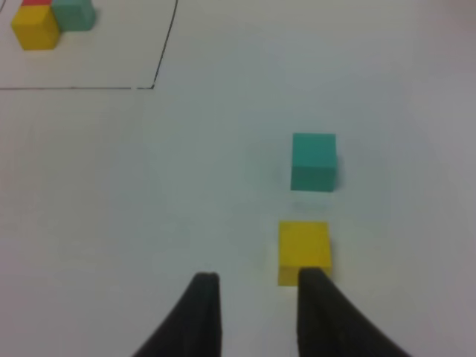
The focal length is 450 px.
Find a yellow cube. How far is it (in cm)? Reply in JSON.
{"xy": [305, 241], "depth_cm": 36.5}
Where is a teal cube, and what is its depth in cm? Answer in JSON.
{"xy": [314, 150], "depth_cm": 41.5}
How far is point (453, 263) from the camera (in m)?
0.381
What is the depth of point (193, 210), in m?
0.424
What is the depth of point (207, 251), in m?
0.397
